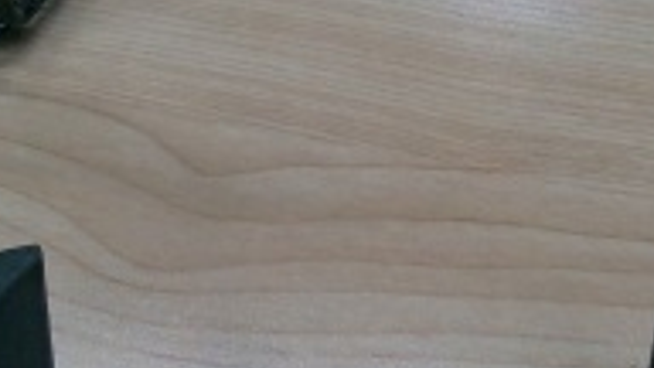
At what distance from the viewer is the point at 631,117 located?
16.6cm

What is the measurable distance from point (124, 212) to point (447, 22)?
0.305 feet

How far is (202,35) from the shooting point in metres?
0.181

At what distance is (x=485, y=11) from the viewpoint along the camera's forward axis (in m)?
0.189

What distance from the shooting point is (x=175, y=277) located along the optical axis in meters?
0.134

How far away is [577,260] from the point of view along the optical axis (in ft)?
0.460

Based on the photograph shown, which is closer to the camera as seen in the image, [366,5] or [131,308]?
[131,308]

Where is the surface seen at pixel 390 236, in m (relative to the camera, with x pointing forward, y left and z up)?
(0.142, -0.012, -0.010)

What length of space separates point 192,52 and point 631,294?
0.356ft

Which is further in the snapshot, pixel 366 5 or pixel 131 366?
pixel 366 5

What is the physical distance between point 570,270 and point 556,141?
3.4cm

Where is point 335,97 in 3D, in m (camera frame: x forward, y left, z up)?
(0.168, -0.002, 0.019)

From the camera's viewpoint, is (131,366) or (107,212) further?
(107,212)

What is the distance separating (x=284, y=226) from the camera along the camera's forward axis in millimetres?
143

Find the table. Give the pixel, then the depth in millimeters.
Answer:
[516,90], 171 millimeters

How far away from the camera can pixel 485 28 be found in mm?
185

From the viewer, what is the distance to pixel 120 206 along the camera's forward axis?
145mm

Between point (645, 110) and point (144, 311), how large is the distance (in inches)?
4.56
